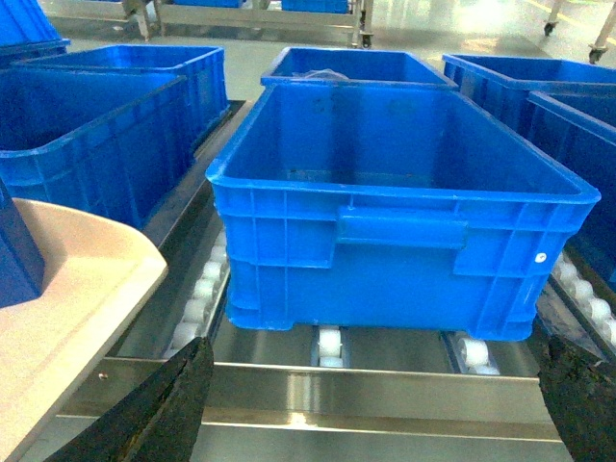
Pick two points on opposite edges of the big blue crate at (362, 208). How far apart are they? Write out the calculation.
True size ≈ 31.3 cm
Edges: (216, 202), (583, 219)
Size in pixels = √((583 − 216)² + (219 − 202)²) = 367 px
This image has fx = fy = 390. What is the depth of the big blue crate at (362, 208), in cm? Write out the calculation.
Depth = focal length × true size / size in pixels = 390 × 31.3 / 367 = 33.3 cm
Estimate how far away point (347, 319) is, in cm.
39.6
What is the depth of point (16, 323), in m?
0.25
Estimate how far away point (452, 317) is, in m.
0.39
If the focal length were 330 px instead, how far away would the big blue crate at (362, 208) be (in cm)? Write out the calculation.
Depth = focal length × true size / size in pixels = 330 × 31.3 / 367 = 28.1 cm
